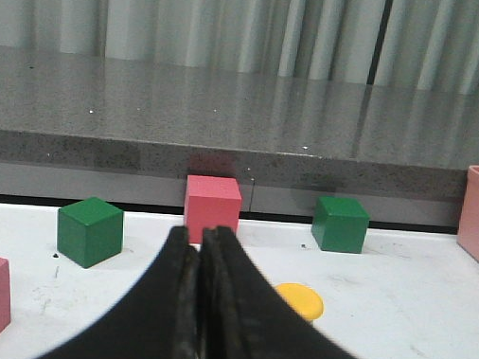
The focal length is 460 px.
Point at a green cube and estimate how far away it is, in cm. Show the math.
Location: (90, 223)
Edges: (89, 266), (91, 198)
Size in the image = √((91 - 89)² + (266 - 198)²) = 68 px
True size ≈ 7.1 cm
Distance = focal length × true size / size in the image = 460 × 7.1 / 68 = 48.0 cm
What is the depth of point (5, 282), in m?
0.358
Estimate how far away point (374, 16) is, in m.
1.150
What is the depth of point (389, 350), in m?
0.393
